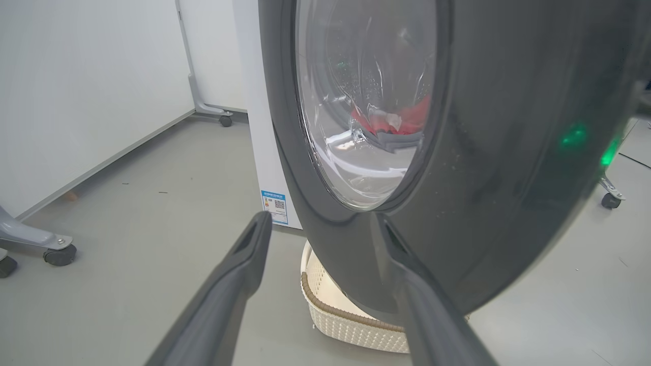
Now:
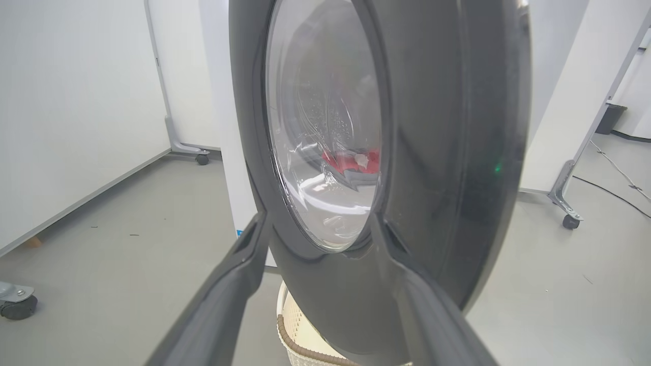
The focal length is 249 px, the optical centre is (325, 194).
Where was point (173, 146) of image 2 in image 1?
[197, 107]
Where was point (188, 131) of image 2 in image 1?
[212, 91]
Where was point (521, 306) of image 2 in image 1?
[548, 283]
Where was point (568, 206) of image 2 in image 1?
[610, 184]
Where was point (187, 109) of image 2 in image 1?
[210, 68]
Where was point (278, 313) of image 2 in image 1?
[302, 271]
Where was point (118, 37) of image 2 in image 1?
out of view
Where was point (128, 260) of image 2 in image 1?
[158, 215]
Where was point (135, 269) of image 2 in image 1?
[165, 224]
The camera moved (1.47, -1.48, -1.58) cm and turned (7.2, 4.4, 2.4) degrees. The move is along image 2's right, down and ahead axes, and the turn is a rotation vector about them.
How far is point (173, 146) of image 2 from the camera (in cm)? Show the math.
In image 1: (197, 107)
Lens distortion: small
With the camera's turn undone = (197, 107) rotated by (-7.2, -4.4, -2.4) degrees = (174, 144)
Parallax in y = 144 - 146 = -2 px, too small to triangulate
Estimated depth: about 126.7 cm
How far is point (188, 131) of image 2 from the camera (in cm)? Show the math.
In image 1: (212, 91)
Lens distortion: small
With the camera's turn undone = (212, 91) rotated by (-7.2, -4.4, -2.4) degrees = (190, 128)
Parallax in y = 128 - 131 = -3 px, too small to triangulate
Estimated depth: about 125.3 cm
